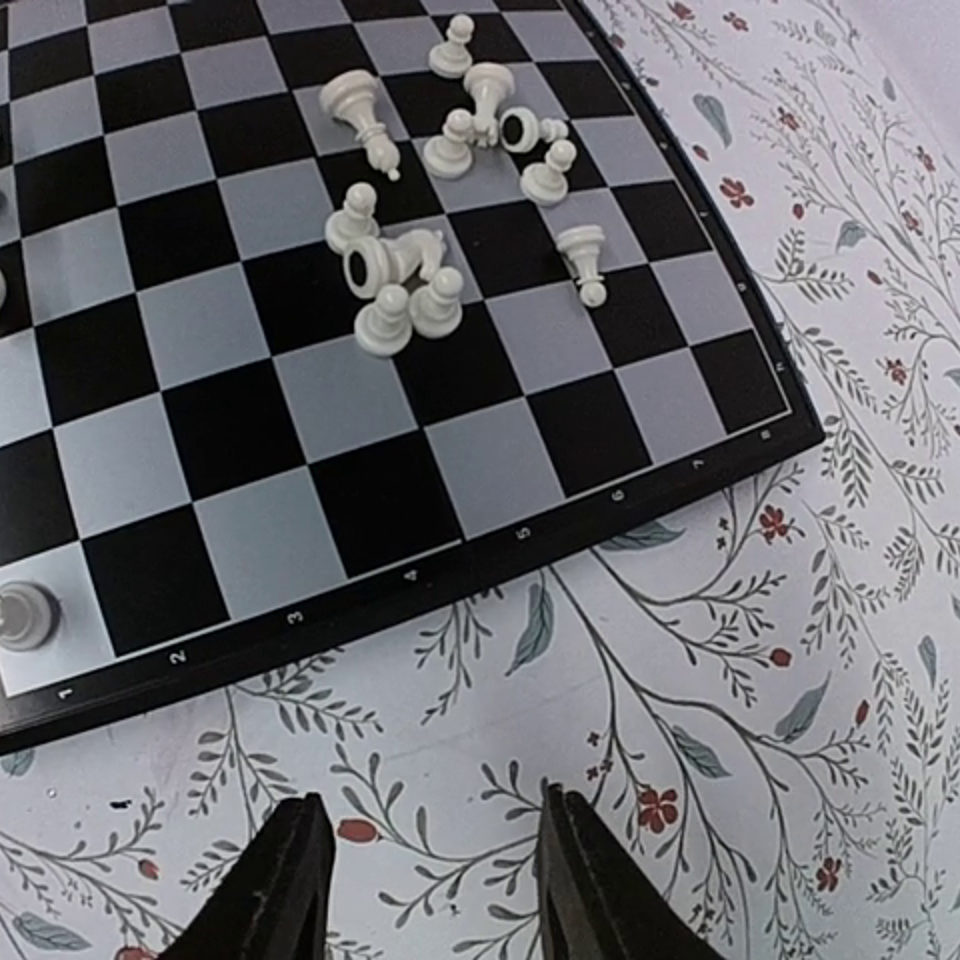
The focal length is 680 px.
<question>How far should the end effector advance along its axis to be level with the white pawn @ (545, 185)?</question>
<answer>around 16.1 cm</answer>
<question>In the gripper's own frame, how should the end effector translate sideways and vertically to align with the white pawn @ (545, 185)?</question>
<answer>right 3.9 cm, up 8.5 cm</answer>
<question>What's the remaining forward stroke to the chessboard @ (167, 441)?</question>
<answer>around 9.6 cm</answer>
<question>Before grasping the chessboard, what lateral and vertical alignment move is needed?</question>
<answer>left 6.7 cm, up 2.3 cm</answer>
